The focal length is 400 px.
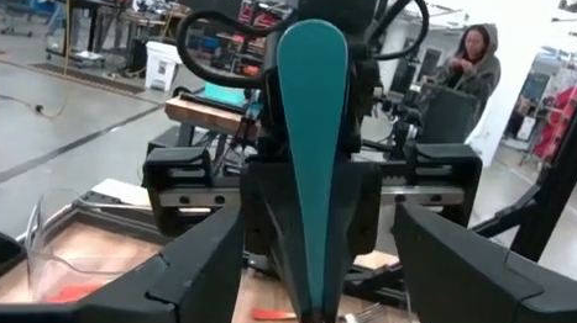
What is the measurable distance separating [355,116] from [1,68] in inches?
222.12

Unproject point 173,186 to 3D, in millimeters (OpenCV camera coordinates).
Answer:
(-68, 15, 238)

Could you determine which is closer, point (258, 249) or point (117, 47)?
point (258, 249)

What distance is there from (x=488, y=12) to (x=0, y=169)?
5.159 m

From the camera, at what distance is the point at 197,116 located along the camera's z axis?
170.7cm

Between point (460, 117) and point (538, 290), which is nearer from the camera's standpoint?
point (538, 290)

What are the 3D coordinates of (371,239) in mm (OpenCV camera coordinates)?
(46, 44, 225)

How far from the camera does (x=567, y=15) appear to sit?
4.673 m

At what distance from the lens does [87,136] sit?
3.480 metres

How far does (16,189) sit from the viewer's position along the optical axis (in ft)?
7.993

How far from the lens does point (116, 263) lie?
60.5 cm

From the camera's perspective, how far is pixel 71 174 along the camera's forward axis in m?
2.773

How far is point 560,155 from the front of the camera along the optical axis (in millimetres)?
584

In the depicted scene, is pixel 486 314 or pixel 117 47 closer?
pixel 486 314

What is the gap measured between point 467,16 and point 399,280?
16.500 ft

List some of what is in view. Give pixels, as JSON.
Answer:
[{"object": "teal handle", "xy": [311, 162]}]

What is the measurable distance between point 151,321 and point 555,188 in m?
0.684

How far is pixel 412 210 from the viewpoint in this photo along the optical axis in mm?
100
